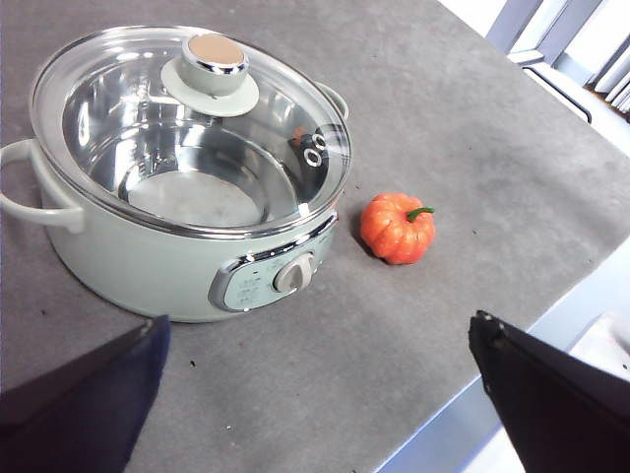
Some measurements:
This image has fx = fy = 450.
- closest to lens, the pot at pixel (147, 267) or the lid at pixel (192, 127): The pot
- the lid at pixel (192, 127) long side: 9.1 in
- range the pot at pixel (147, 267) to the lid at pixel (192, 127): 7.8 in
